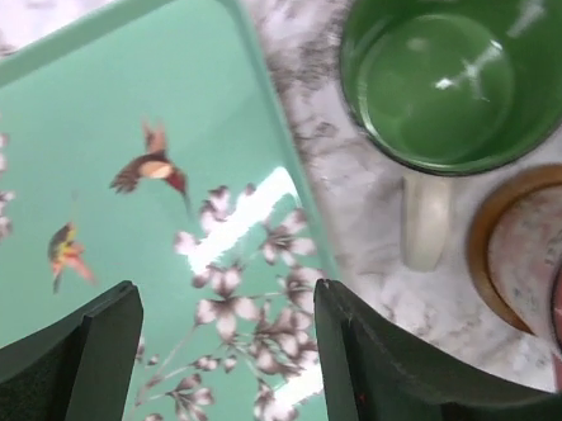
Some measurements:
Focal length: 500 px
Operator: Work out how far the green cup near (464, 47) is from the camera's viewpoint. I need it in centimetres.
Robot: About 30.3 cm
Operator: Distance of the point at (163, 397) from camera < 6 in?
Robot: No
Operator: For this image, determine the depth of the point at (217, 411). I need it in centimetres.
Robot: About 36.6 cm
